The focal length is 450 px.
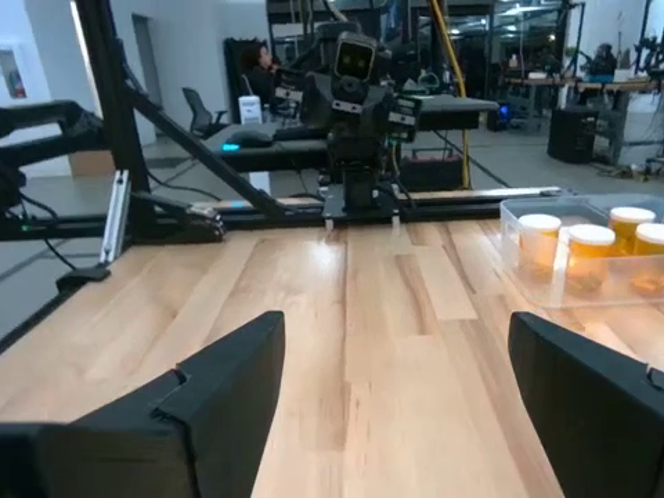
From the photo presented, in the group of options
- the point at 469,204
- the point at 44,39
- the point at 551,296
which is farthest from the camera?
the point at 44,39

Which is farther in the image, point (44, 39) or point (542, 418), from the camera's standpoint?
point (44, 39)

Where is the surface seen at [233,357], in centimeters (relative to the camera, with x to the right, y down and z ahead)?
(-1.7, 1.9, 7.9)

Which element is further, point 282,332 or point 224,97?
point 224,97

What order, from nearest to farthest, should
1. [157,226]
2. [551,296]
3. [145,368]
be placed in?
[145,368] < [551,296] < [157,226]

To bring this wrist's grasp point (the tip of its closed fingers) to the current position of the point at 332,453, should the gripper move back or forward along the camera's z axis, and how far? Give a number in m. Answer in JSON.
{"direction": "forward", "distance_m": 0.198}

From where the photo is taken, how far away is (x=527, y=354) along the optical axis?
9.3 cm

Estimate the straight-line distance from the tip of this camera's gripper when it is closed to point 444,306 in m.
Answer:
0.387

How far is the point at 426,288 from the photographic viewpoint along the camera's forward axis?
517mm

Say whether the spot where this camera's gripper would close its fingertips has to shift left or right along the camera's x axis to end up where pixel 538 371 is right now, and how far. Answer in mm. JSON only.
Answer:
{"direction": "right", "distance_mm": 24}

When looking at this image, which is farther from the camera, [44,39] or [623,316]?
[44,39]

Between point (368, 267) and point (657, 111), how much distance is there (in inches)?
213.16

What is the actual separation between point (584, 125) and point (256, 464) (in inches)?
222.58

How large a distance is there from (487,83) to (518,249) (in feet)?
18.709

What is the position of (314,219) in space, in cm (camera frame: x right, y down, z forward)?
(-2.7, -4.9, 74.2)

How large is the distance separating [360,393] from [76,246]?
1.905ft

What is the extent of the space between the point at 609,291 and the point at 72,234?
2.612ft

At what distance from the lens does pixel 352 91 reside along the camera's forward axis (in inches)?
21.14

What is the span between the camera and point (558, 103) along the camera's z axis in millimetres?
5157

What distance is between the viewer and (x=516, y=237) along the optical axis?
0.507 m

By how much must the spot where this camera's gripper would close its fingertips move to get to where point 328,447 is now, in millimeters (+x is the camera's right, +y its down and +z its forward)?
(-20, 120, 204)

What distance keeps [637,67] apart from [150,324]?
18.609 feet

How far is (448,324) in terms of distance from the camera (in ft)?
1.461

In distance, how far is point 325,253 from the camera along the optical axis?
0.634 meters

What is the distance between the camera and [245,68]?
16.957 feet

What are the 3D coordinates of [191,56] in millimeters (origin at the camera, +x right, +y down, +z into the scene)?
(-1675, -2319, 5470)

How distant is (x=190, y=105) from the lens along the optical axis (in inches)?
208.12
